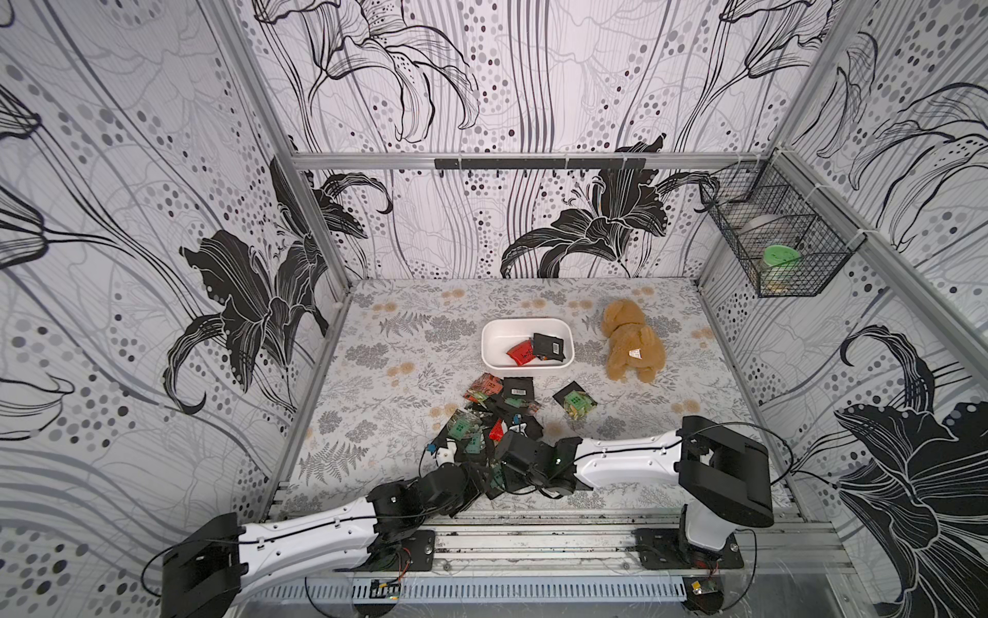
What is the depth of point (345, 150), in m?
0.93
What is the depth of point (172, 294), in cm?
62.5
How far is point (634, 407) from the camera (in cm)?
95.1
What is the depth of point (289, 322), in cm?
96.8
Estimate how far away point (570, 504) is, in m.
0.81
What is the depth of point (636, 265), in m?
1.23
